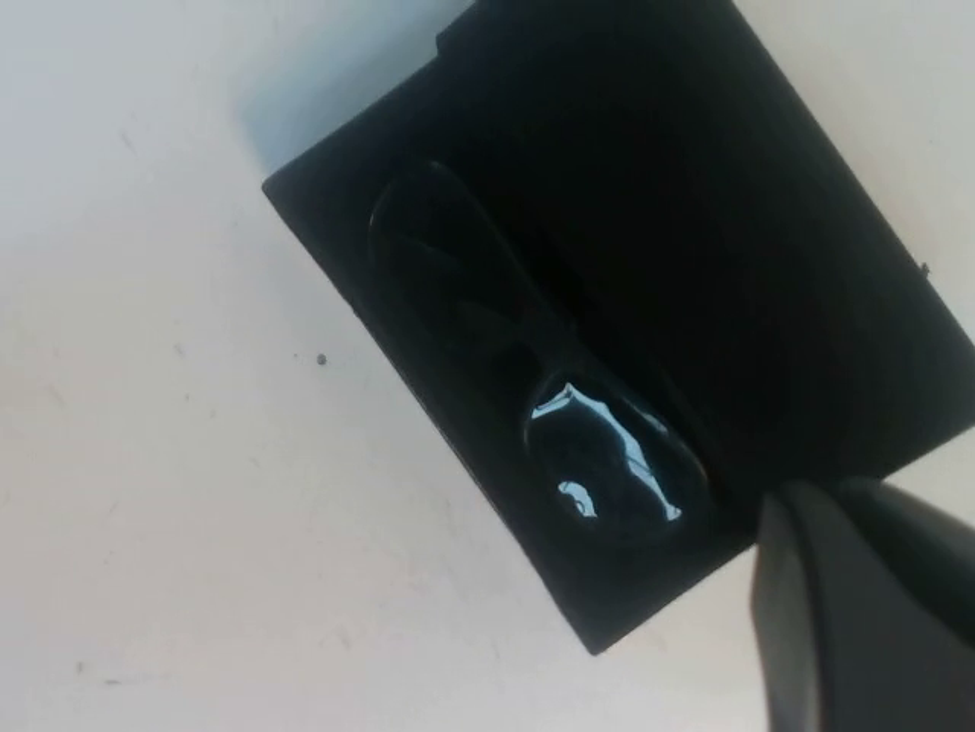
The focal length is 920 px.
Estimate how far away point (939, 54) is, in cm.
29.8
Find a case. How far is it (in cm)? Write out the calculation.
Position in the image: (762, 200)
Edge pixels: (449, 27), (773, 485)
Apparent size = √((773 - 449)² + (485 - 27)²) = 561 px
Real size ≈ 16.0 cm
Depth = focal length · real size / apparent size = 920 · 16.0 / 561 = 26.2 cm
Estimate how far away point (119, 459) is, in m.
0.307
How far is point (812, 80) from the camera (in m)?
0.301
